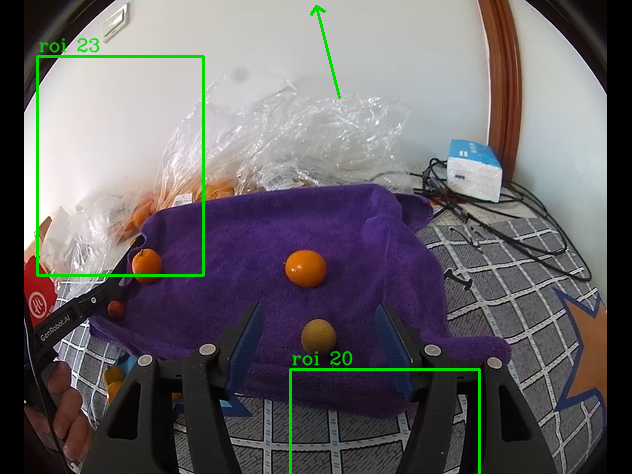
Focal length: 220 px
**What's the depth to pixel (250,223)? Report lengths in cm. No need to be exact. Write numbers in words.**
Twenty-seven centimetres

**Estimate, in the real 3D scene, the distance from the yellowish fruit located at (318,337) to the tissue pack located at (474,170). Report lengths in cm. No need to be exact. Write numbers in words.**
Thirty centimetres

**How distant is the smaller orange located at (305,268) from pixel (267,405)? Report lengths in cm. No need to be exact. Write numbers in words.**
Eleven centimetres

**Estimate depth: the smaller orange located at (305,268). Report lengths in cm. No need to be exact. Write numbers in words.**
Seventeen centimetres

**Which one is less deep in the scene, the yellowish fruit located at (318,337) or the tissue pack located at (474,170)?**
The yellowish fruit

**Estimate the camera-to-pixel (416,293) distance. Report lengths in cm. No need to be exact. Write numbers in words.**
Fourteen centimetres

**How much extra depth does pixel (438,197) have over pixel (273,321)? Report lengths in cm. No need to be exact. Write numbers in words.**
Eleven centimetres

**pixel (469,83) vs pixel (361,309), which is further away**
Pixel (469,83)

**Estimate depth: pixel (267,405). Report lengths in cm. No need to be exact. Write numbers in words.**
Twelve centimetres

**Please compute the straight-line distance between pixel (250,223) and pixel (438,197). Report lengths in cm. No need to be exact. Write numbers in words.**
Twenty-six centimetres

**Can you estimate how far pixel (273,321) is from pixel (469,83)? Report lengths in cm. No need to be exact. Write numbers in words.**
Fifty-three centimetres

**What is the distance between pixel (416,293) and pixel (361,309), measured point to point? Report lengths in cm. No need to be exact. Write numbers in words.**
Four centimetres

